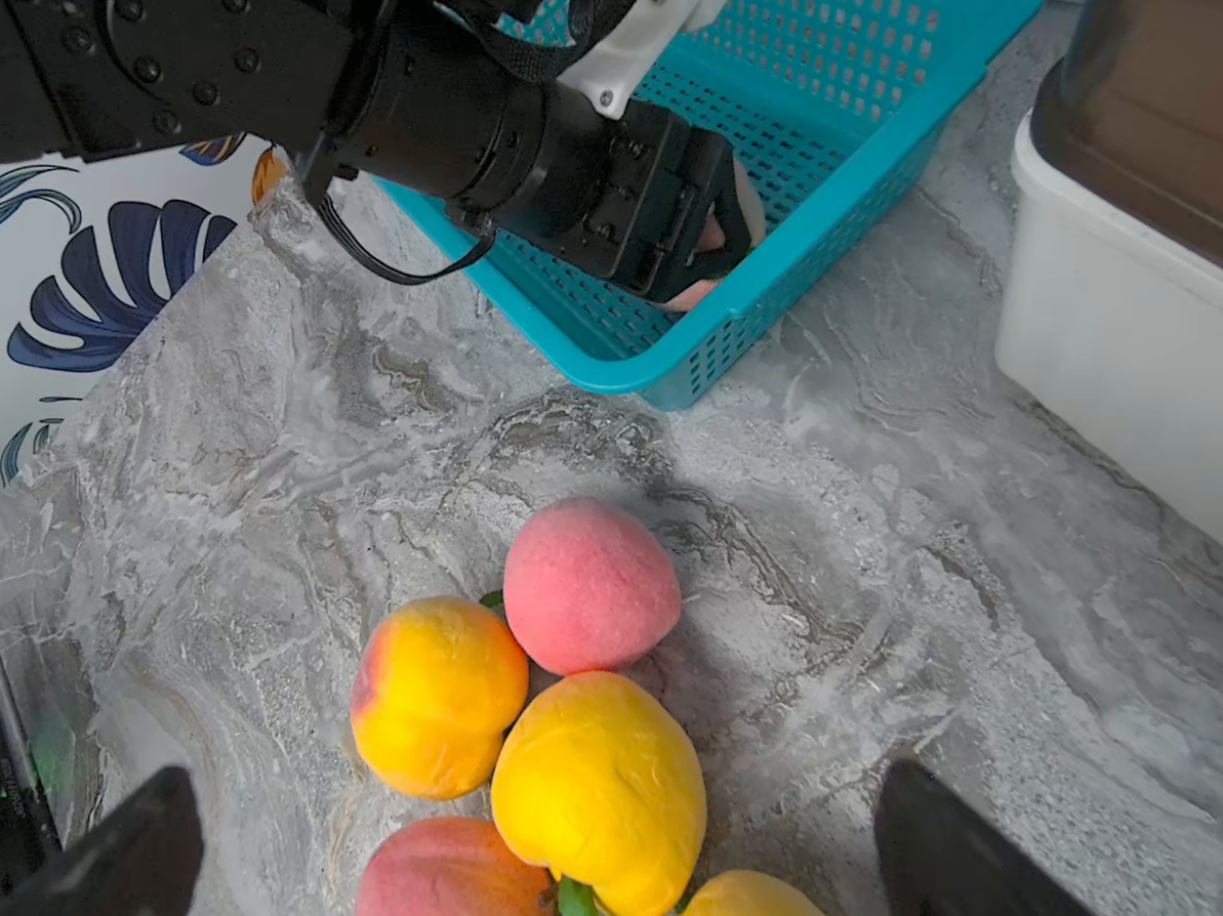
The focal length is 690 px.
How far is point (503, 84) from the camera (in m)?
0.252
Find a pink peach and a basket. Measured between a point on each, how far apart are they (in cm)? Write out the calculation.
Pink peach: at (592, 577), depth ≈ 28.4 cm
Basket: at (872, 13), depth ≈ 34.9 cm
Difference in the image plane ≈ 29.2 cm
Depth difference = 34.9 − 28.4 = 6.5 cm
Total distance = √(difference in the image plane² + depth difference²) = √(29.2² + 6.5²) = 29.9 cm
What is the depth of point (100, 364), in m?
0.654
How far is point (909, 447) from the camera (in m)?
0.323
